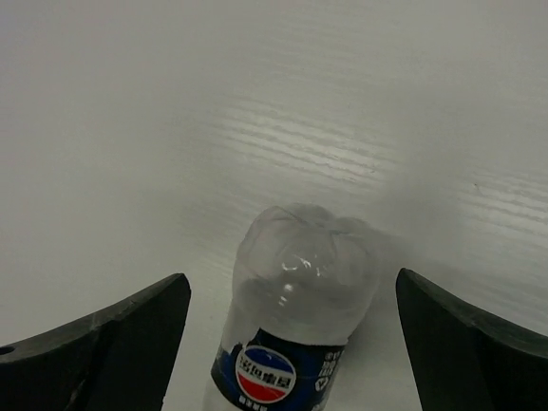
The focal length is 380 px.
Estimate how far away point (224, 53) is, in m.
0.20
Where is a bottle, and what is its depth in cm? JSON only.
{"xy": [305, 277], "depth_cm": 13.6}
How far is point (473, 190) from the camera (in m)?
0.17
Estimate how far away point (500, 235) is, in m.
0.17
